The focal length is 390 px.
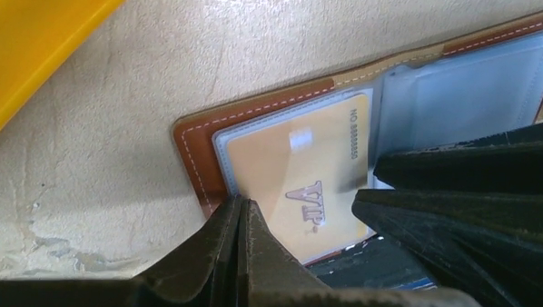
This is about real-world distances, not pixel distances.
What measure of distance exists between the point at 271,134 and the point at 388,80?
0.152 ft

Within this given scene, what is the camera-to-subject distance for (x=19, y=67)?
0.07 metres

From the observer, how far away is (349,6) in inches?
4.87

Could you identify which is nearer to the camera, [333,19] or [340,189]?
[333,19]

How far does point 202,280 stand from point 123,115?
0.07 metres

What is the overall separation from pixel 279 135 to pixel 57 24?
3.33 inches

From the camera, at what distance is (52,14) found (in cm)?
6.3

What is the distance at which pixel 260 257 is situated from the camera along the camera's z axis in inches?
3.47

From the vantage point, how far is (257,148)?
13.9 cm

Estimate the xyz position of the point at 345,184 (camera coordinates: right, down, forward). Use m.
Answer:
(0.031, 0.013, 0.166)

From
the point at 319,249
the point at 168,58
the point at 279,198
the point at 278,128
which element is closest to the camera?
the point at 168,58

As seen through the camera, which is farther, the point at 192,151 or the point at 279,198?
the point at 279,198

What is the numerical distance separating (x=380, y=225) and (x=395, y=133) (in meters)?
0.04

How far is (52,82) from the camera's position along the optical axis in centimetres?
10.9

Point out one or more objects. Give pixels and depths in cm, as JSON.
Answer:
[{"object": "gold credit card", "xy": [298, 183], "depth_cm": 15.6}]

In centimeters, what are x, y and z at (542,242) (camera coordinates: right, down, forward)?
(7.0, 2.3, 10.2)

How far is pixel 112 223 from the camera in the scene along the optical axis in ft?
0.49

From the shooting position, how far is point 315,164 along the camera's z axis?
153 mm
